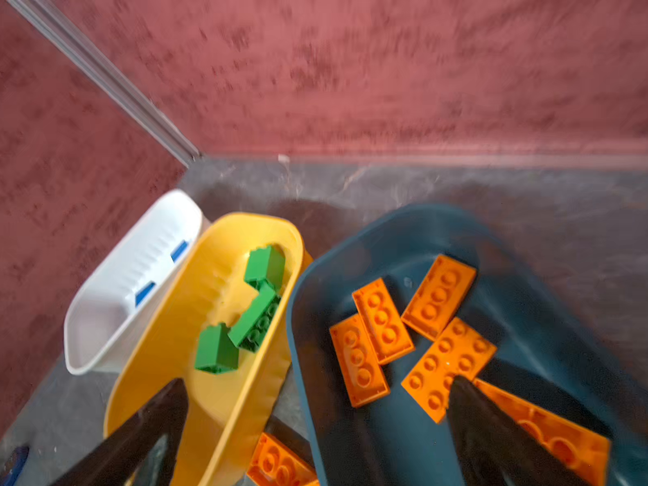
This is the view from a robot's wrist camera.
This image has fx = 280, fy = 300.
(1) Should the end effector go left or right so it's aligned with the orange brick near [365, 384]?
Solution: right
(2) hmm, the green brick near [218, 353]... left of my hand or right?
Solution: left
(3) how far in front of the tool tip is the orange brick near [365, 384], along the approach
Solution: 0.087m
(4) Forward gap along the gripper's pointing direction between gripper tips and the green brick near [218, 353]?
Solution: 0.143m
